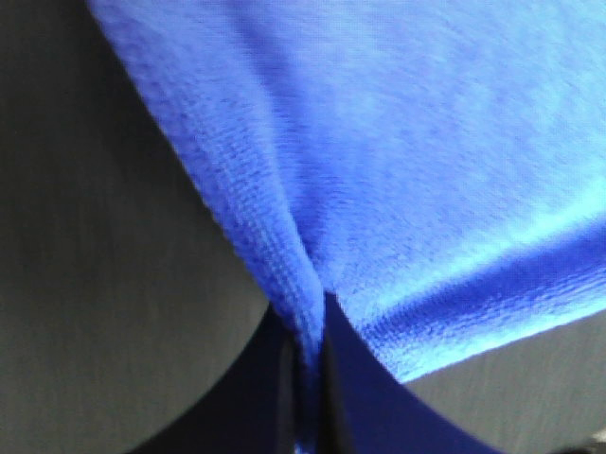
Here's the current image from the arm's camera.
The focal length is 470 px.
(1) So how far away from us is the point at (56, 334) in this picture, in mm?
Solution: 125 millimetres
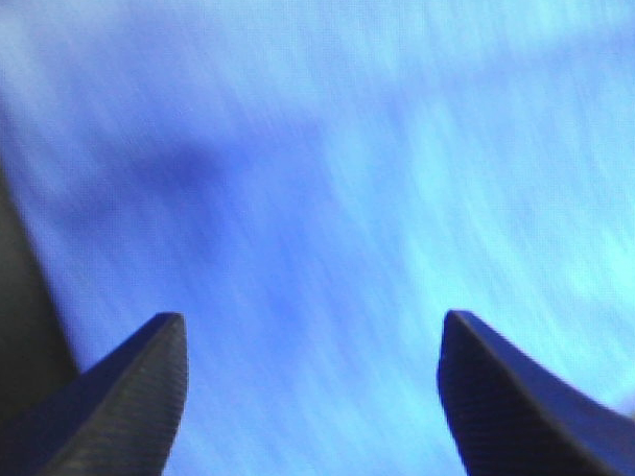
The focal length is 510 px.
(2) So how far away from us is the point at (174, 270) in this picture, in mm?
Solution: 169 millimetres
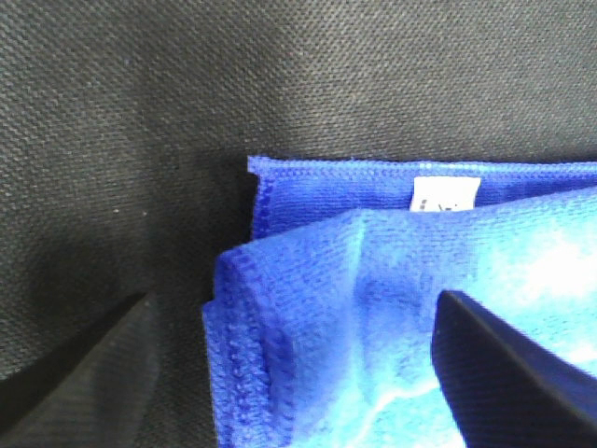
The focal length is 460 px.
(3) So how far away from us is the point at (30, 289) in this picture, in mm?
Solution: 127 millimetres
